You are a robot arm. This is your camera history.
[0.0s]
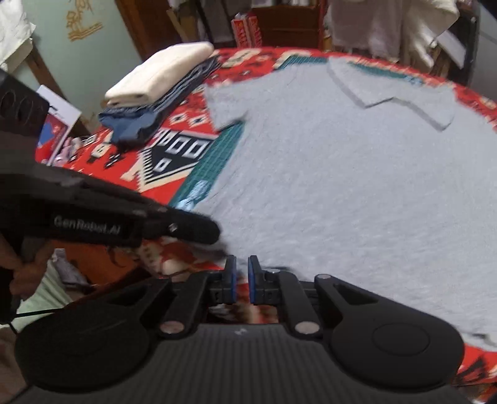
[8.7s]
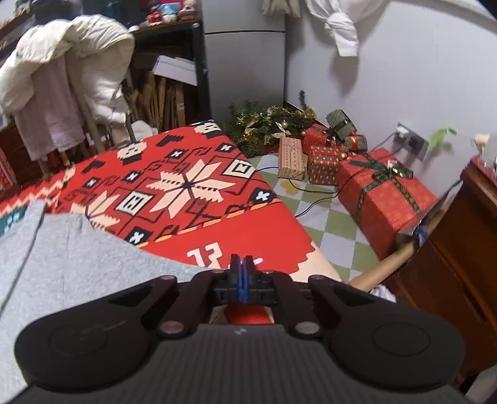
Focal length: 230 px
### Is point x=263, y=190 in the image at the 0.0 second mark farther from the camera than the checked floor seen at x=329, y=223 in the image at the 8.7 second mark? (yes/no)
no

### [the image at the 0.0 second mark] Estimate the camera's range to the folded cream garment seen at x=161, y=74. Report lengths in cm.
36.1 centimetres

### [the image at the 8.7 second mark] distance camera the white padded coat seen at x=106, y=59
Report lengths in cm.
52.3 centimetres

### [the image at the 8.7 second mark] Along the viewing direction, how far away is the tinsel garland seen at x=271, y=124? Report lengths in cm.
125.5 centimetres

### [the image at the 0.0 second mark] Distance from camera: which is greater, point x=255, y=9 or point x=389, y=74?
point x=255, y=9

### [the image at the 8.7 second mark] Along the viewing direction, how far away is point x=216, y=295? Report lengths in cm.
9.0 centimetres

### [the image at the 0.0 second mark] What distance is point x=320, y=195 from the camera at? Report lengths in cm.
22.2 centimetres

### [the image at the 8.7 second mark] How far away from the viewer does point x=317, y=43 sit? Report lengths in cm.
101.6 centimetres

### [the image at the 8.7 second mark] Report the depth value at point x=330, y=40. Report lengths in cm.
91.7 centimetres

